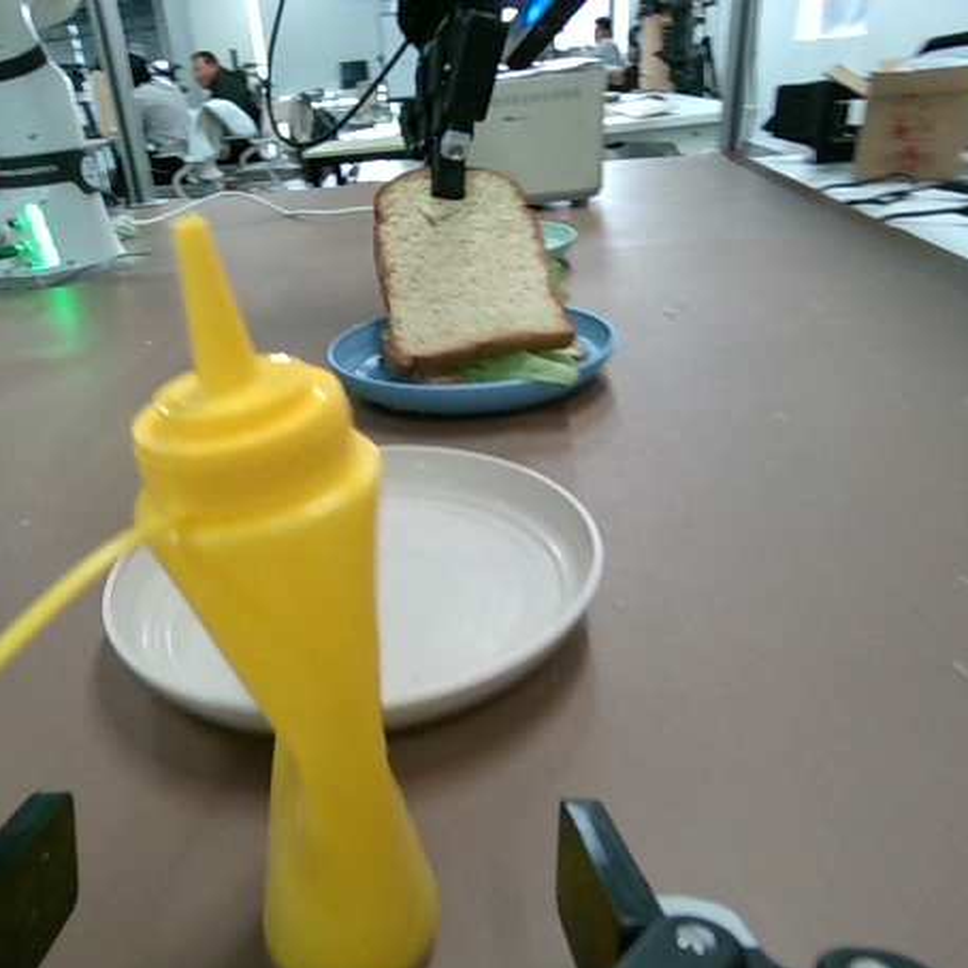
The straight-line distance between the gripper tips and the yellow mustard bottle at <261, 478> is 8 centimeters.
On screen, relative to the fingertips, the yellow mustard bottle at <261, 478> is higher.
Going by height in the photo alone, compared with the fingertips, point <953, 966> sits lower.
